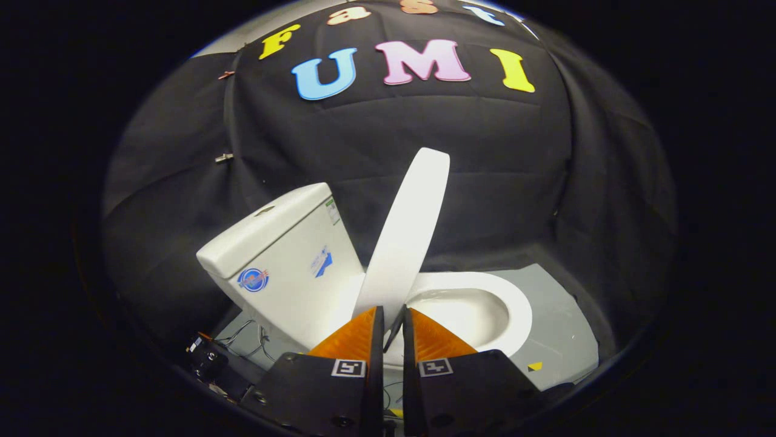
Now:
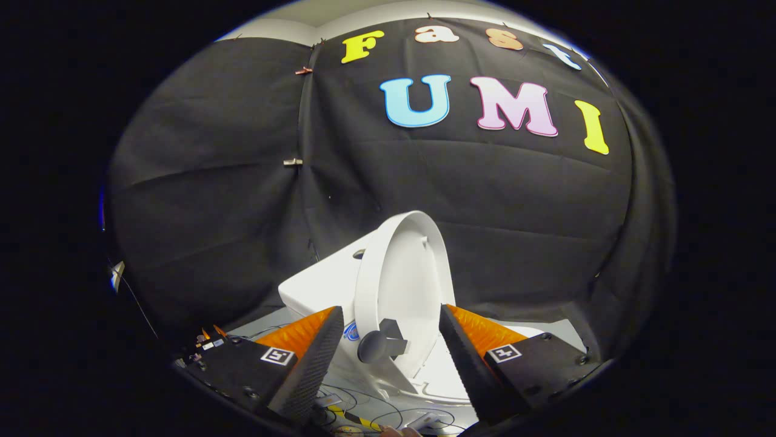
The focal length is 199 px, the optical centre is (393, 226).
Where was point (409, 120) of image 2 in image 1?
[319, 93]
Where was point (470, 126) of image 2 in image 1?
[377, 86]
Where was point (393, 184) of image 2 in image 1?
[314, 155]
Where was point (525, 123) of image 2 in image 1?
[434, 73]
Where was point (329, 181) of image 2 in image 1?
[260, 166]
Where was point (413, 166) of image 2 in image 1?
[328, 133]
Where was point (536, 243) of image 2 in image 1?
[471, 185]
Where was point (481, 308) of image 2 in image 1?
[437, 262]
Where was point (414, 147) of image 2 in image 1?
[326, 116]
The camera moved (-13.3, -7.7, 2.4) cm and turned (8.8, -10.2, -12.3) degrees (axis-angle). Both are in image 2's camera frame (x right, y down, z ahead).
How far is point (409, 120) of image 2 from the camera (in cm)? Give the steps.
Same point in image 1: (319, 93)
Lens distortion: too large to triangulate
Depth by eye ≈ 74.8 cm
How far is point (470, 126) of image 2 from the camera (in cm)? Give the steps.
Same point in image 1: (377, 86)
Lens distortion: too large to triangulate
Depth by eye ≈ 66.3 cm
